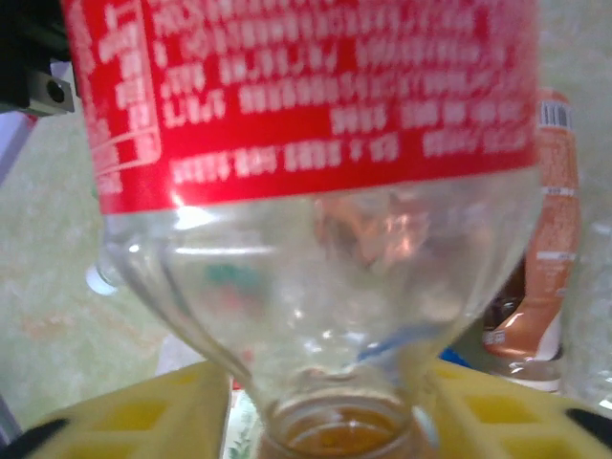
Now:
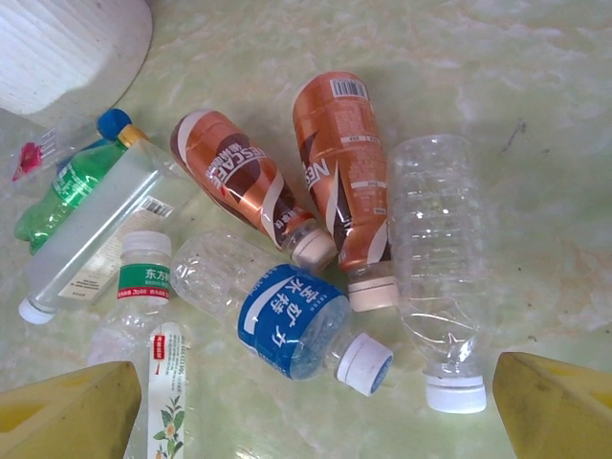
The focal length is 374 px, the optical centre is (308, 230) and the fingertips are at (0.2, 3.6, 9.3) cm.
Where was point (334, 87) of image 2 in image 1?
[540, 113]
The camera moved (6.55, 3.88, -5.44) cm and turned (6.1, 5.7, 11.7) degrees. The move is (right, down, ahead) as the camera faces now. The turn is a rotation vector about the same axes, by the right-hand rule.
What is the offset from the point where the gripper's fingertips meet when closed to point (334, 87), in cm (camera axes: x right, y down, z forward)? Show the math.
Same point in image 1: (540, 113)
Lens distortion: small
Without the rotation = (540, 113) rotated by (-6.1, -5.7, -11.7) degrees = (463, 123)
Parallax in x = 463 - 334 = 129 px
Pixels from centre = 463 - 308 = 155 px
Depth = (focal length * move right - pixels from centre * move ahead) / parallax = (374 * 6.55 - 155 * (-5.44)) / 129 = (2449.7 - (-843.2)) / 129 = 3292.9 / 129 = 25.5 cm
Right of the camera = (x - centre x) * depth / focal length = (334 - 308) * 25.5 / 374 = 1.8 cm
Down from the camera = (y - centre y) * depth / focal length = (87 - 230) * 25.5 / 374 = -9.8 cm
Offset = (right, down, depth) - fingertips = (1.8, -9.8, 25.5) - (0.2, 3.6, 9.3) = (1.6, -13.4, 16.2) cm
Between the fingers? no
